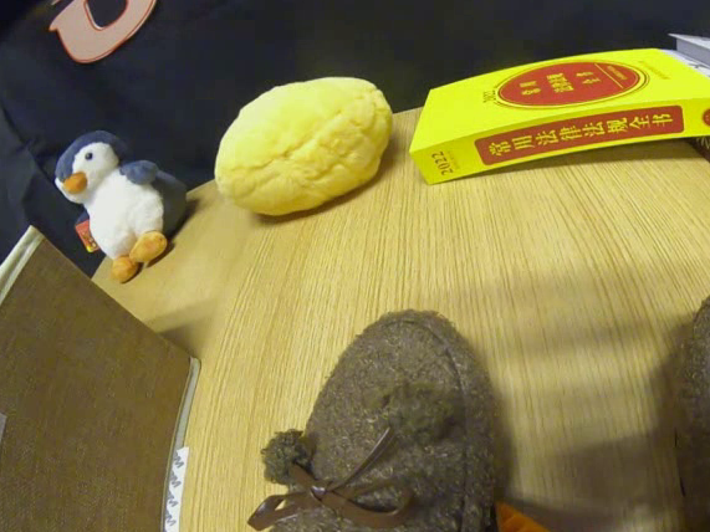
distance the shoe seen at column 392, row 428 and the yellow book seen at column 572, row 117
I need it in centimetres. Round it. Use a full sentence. Taking depth into account, the shoe seen at column 392, row 428 and the yellow book seen at column 572, row 117 are 27cm apart.
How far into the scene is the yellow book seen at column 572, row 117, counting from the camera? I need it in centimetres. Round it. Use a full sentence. The yellow book seen at column 572, row 117 is at a depth of 25cm.
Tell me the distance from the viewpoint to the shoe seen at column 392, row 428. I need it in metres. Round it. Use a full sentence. Along the camera's viewing axis, the shoe seen at column 392, row 428 is 0.12m out.
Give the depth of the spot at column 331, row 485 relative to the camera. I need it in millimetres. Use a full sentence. Looking through the camera, the spot at column 331, row 485 is about 111mm away.
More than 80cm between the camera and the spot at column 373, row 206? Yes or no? No
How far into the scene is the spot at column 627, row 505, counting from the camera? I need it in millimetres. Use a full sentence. The camera is separated from the spot at column 627, row 505 by 110mm.
